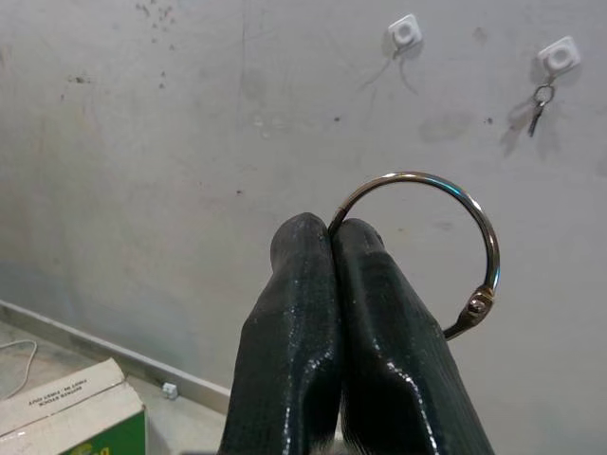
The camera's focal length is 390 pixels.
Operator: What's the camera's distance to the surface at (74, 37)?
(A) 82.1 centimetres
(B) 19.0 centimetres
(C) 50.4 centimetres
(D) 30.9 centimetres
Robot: (A)
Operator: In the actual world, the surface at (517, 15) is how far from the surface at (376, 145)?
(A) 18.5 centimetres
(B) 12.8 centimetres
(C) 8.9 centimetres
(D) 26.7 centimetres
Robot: (D)
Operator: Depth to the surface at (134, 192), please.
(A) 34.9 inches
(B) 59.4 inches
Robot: (A)
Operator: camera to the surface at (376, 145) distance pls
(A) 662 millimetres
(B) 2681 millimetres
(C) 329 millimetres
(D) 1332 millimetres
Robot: (A)
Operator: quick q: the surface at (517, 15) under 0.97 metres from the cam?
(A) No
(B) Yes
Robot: (B)
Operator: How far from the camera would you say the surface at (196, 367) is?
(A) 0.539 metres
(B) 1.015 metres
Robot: (B)
